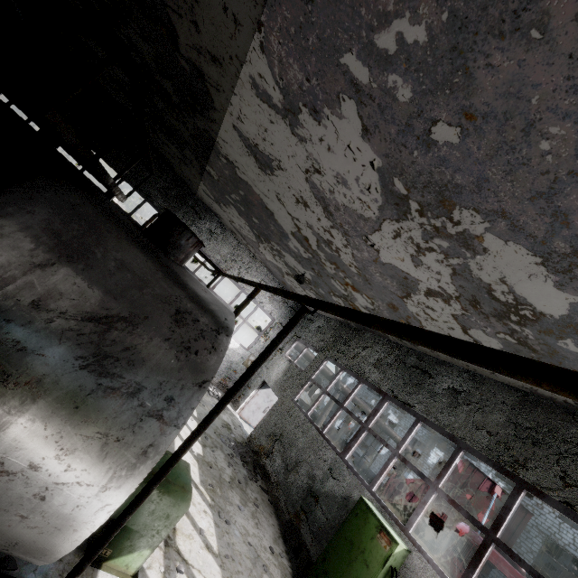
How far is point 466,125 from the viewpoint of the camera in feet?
10.4

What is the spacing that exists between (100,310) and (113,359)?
18.7 inches

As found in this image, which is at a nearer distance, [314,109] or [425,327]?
[314,109]

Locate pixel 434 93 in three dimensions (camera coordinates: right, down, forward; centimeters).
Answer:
(158, -212, 314)

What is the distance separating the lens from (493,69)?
2637 millimetres

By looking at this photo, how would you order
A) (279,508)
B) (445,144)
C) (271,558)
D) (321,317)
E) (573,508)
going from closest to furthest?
(445,144) → (573,508) → (271,558) → (279,508) → (321,317)

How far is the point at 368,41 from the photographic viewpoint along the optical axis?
3.20 m

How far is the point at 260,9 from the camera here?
12.6 feet

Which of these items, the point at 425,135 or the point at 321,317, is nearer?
the point at 425,135

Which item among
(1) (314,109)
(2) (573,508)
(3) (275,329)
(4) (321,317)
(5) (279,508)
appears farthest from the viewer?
(3) (275,329)

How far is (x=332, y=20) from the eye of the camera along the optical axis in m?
3.29

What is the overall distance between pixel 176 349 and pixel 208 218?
13.5 meters

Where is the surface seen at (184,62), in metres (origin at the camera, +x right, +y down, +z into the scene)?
(-2.19, -4.76, 6.08)

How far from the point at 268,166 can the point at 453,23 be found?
493cm

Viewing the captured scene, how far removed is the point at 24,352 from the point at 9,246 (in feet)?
2.91

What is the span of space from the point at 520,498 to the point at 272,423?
28.6ft

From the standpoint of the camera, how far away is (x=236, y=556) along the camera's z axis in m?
6.11

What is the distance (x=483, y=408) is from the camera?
7.18 m

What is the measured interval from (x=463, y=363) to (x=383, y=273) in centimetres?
362

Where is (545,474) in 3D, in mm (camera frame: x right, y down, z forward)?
(4991, 3605, 5613)

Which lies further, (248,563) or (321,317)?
(321,317)

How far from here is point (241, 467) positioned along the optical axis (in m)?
10.0

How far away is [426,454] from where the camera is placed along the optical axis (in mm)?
30141
